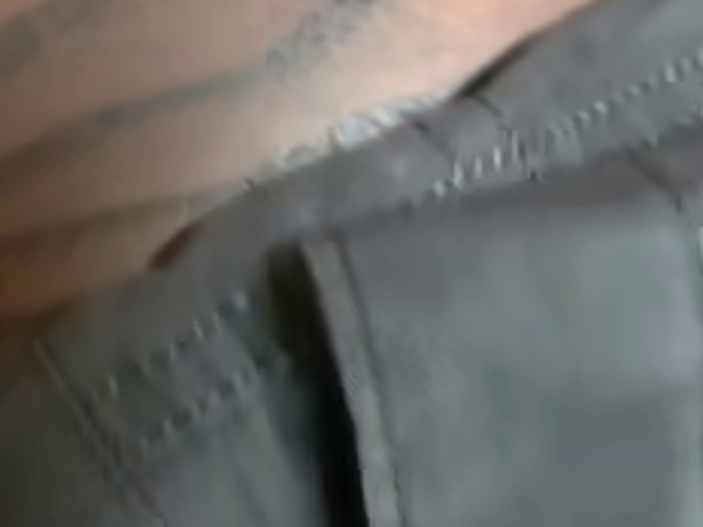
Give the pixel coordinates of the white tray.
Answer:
I can't answer that: there isn't a white tray in the photo.
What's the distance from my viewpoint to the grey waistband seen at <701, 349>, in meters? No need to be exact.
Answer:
about 0.11 meters
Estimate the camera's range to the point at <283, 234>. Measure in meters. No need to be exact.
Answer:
about 0.11 meters
